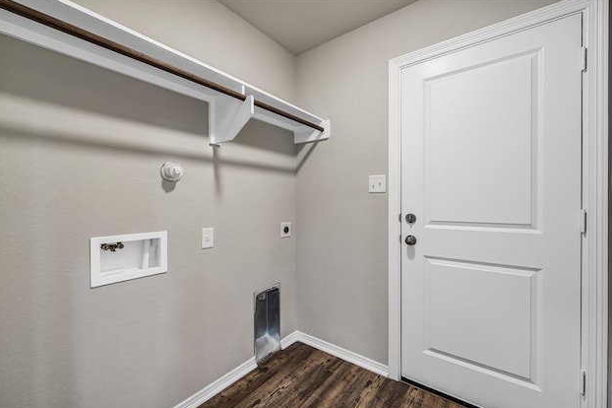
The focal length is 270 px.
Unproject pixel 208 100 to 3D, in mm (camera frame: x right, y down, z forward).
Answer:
(-558, -591, 1533)

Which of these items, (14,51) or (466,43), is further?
(466,43)

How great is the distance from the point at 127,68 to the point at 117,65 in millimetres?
38

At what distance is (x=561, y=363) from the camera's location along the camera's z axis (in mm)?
1254

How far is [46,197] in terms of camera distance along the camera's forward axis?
101 centimetres

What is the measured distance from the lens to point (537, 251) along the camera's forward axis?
130cm

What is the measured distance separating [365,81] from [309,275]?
1470 mm

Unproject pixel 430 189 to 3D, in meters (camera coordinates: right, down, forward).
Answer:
(0.73, -0.08, 1.58)

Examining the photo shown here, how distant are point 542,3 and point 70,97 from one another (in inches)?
83.9

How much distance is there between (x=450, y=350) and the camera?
1.53 meters

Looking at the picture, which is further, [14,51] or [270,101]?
[270,101]

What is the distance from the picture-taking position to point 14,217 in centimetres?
95

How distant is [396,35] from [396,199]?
3.38 feet

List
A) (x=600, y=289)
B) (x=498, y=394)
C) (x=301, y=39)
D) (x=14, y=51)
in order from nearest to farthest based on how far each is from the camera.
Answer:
(x=14, y=51) < (x=600, y=289) < (x=498, y=394) < (x=301, y=39)

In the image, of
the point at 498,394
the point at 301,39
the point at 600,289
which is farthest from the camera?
the point at 301,39

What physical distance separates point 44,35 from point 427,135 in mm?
1785

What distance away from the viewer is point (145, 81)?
1.27m

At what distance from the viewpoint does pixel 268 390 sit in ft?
5.21

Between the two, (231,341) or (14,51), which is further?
(231,341)

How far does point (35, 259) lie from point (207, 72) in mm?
1030

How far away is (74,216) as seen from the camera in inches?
42.2

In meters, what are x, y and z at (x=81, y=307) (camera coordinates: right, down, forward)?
(-0.92, 0.42, 1.09)

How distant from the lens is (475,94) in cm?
144
